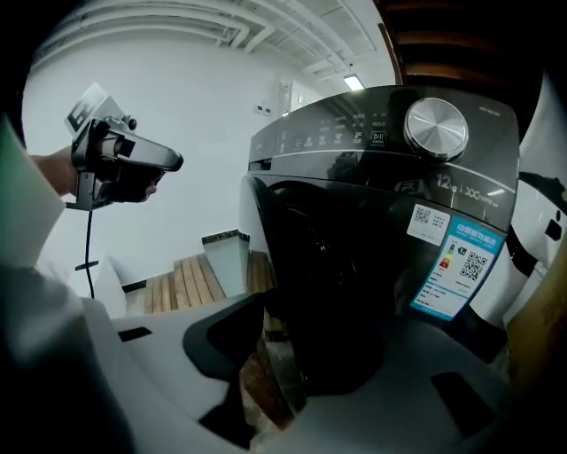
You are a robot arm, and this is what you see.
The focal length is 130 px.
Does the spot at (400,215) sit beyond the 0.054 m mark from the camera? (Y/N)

Y.

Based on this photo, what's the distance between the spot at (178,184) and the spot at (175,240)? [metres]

0.558 m.

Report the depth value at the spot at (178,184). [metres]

1.032 m.

